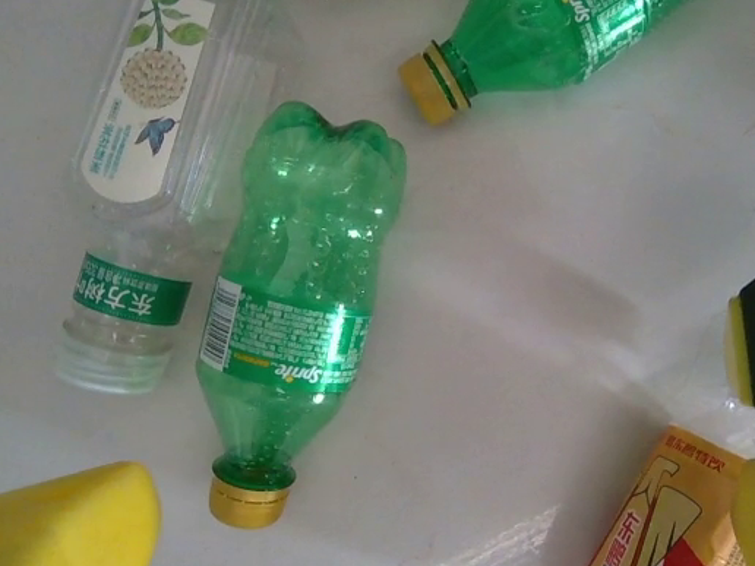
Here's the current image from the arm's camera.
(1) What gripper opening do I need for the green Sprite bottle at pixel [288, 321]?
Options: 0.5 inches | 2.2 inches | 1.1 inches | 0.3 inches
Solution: 2.2 inches
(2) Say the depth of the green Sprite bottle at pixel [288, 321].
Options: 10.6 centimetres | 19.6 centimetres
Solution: 19.6 centimetres
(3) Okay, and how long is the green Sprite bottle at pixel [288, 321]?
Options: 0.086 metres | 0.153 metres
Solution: 0.153 metres
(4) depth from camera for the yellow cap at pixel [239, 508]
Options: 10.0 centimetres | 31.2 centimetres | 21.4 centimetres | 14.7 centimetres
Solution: 21.4 centimetres
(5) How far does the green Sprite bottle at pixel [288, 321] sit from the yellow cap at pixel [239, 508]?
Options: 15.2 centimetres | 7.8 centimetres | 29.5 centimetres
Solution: 7.8 centimetres
